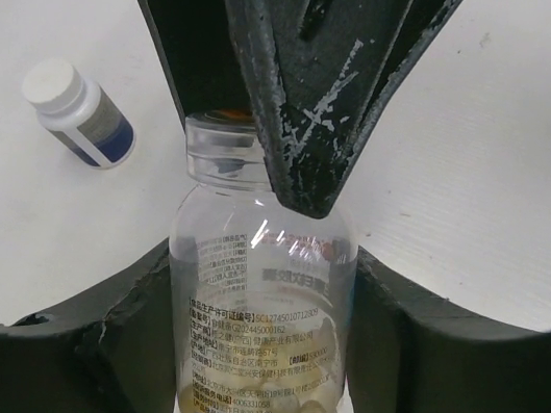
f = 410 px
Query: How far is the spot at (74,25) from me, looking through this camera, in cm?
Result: around 42cm
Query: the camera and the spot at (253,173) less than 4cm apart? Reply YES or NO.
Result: NO
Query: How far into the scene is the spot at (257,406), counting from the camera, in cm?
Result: around 10cm
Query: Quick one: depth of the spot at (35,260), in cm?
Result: around 32cm
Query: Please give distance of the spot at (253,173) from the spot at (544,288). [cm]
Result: around 25cm
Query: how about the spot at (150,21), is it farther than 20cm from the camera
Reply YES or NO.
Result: NO
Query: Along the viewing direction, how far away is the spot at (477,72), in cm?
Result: around 33cm
